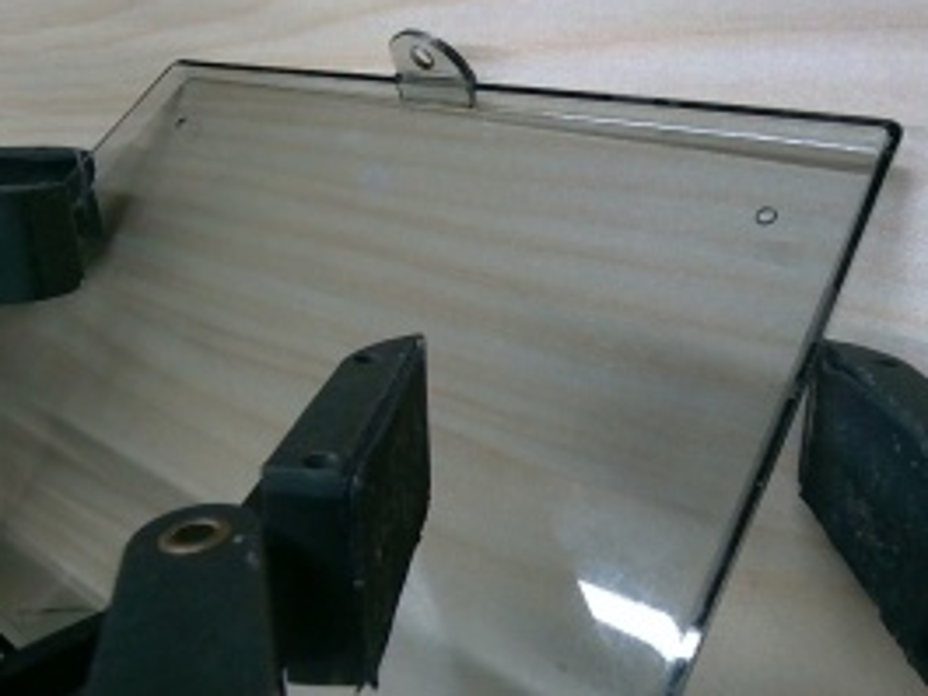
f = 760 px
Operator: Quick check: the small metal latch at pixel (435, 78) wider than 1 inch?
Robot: no
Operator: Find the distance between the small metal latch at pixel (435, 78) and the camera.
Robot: I'd estimate 16.0 centimeters.
